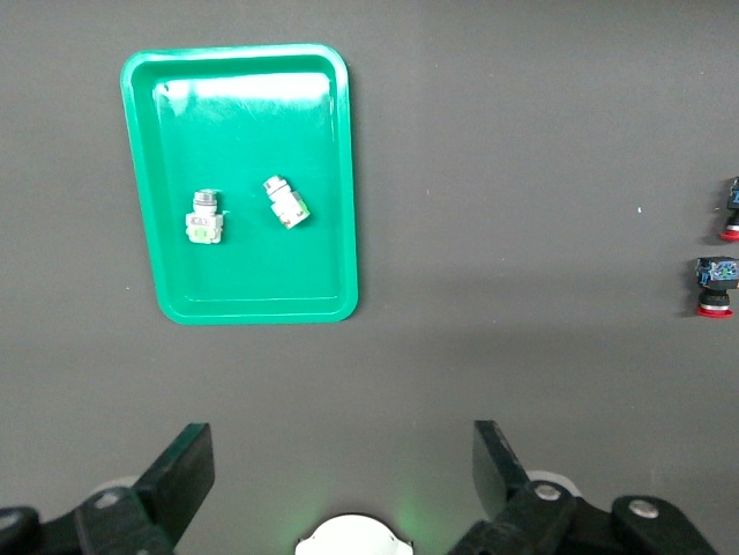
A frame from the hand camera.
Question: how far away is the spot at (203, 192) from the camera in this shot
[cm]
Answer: The spot at (203, 192) sits 55.6cm from the camera.

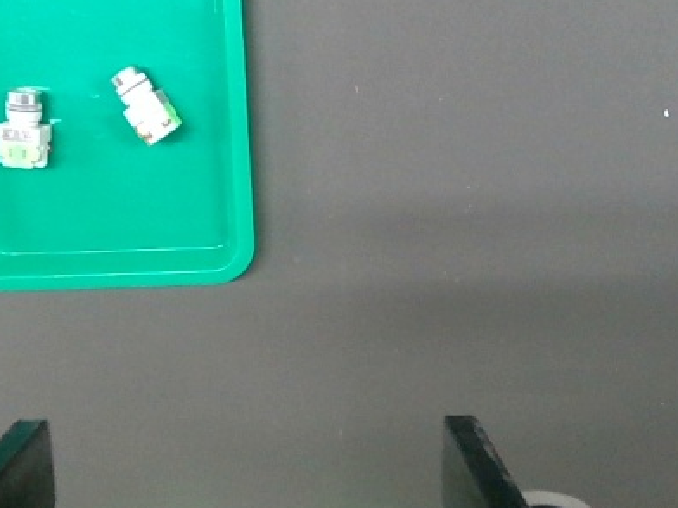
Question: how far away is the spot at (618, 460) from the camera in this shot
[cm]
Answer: The spot at (618, 460) sits 70.0cm from the camera.

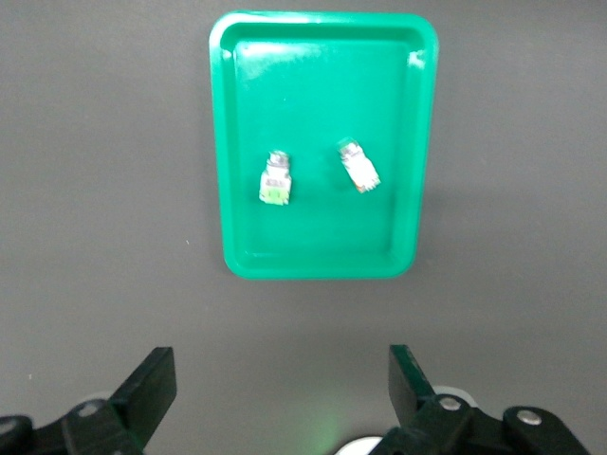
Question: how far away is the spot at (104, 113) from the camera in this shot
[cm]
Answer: The spot at (104, 113) sits 46.3cm from the camera.

